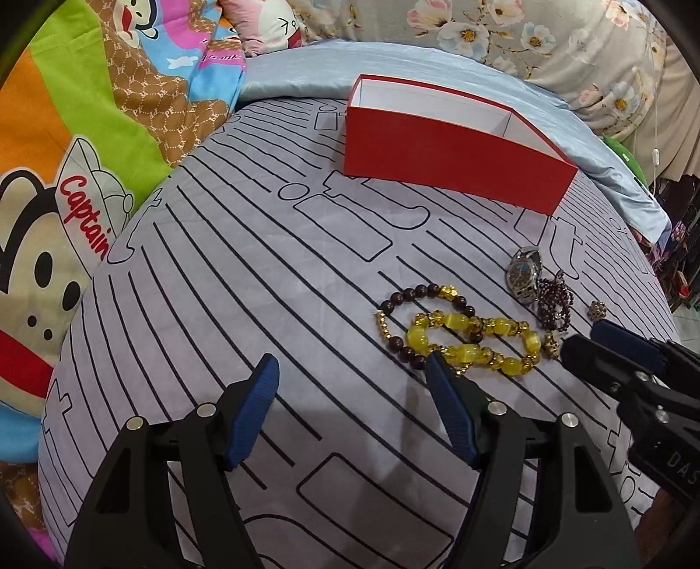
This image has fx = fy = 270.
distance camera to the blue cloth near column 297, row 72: 378mm
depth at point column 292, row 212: 192mm
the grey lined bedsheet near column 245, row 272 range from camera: 160mm
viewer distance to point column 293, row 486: 94mm
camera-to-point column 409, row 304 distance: 155mm
